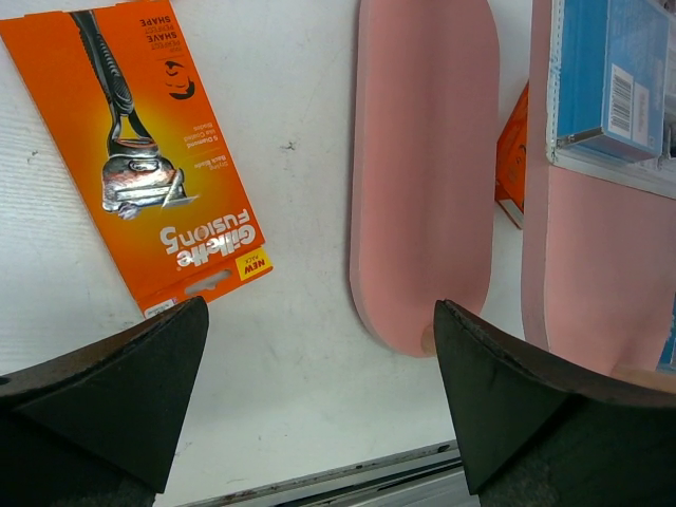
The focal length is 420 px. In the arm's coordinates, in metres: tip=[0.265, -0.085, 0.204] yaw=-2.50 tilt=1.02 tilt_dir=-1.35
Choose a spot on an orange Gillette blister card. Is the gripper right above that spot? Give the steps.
Orange Gillette blister card: at (109, 73)
Going straight down, the gripper lands at: (198, 281)
Offset right in the picture ~ -0.059 m
Offset up in the picture ~ 0.130 m
Picture right, in the arm's axes = (cos(yaw), sin(yaw)) = (cos(-2.50), sin(-2.50)) = (-0.801, -0.598)
Picture up, in the arm's axes = (-sin(yaw), cos(yaw)) = (0.598, -0.801)
Move = offset right * picture right + offset up * picture up = -0.059 * (-0.801, -0.598) + 0.130 * (0.598, -0.801) = (0.125, -0.069) m
Goal = tip + move = (0.265, -0.085) + (0.125, -0.069) = (0.390, -0.154) m
Length of the move = sqrt(0.125**2 + (-0.069)**2) = 0.143 m
Lined up (within 0.02 m)? 0.143 >= 0.02, so no
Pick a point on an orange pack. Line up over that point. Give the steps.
Orange pack: at (510, 171)
Going straight down, the gripper lands at: (198, 281)
Offset right in the picture ~ 0.351 m
Offset up in the picture ~ 0.120 m
Picture right, in the arm's axes = (cos(yaw), sin(yaw)) = (cos(-2.50), sin(-2.50)) = (-0.801, -0.598)
Picture up, in the arm's axes = (-sin(yaw), cos(yaw)) = (0.598, -0.801)
Move = offset right * picture right + offset up * picture up = 0.351 * (-0.801, -0.598) + 0.120 * (0.598, -0.801) = (-0.209, -0.306) m
Goal = tip + move = (0.265, -0.085) + (-0.209, -0.306) = (0.056, -0.391) m
Length of the move = sqrt((-0.209)**2 + (-0.306)**2) = 0.371 m
Lined up already (within 0.02 m)? 0.371 >= 0.02, so no
